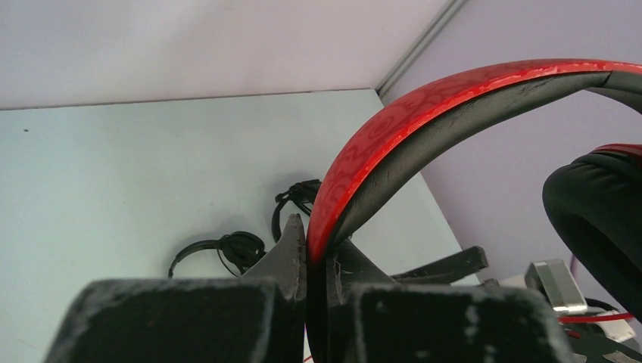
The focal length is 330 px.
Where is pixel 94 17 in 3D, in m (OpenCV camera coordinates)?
(-0.338, -0.244, 0.475)

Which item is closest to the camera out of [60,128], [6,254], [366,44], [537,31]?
[6,254]

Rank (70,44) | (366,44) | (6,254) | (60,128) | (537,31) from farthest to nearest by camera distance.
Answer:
(366,44) → (537,31) → (60,128) → (70,44) → (6,254)

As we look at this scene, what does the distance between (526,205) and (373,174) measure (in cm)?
80.9

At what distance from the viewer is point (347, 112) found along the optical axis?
91.4cm

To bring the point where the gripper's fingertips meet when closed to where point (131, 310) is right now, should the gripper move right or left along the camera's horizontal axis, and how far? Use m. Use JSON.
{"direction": "left", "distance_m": 0.017}

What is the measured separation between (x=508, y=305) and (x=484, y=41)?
88.3 cm

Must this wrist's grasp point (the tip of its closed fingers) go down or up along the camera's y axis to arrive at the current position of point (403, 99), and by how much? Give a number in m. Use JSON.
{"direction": "up", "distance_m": 0.044}

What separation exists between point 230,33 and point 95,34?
0.214 meters

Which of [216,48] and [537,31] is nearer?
[216,48]

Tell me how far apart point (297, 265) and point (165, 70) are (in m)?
0.651

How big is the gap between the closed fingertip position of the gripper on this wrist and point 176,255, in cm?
47.7

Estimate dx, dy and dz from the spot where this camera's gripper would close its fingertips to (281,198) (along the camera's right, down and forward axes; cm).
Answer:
(-8.2, 1.5, 50.2)

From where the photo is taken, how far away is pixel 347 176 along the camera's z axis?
96 mm

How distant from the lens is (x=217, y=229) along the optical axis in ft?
2.005

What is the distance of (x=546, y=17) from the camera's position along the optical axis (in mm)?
657

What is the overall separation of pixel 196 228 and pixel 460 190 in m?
0.675

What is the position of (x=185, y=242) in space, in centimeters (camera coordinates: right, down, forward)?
(-24.5, 10.7, 57.7)

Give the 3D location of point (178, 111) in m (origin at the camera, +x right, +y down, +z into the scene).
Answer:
(-0.308, -0.150, 0.687)

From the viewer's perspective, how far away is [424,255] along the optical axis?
79.9 centimetres

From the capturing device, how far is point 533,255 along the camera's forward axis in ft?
2.506

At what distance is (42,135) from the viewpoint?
1.813 ft

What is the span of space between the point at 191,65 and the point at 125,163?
8.86 inches

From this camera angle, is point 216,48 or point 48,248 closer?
point 48,248

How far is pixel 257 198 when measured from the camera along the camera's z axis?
67.4 cm

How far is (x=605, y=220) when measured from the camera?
0.115 metres

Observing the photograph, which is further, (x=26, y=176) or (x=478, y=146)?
(x=478, y=146)
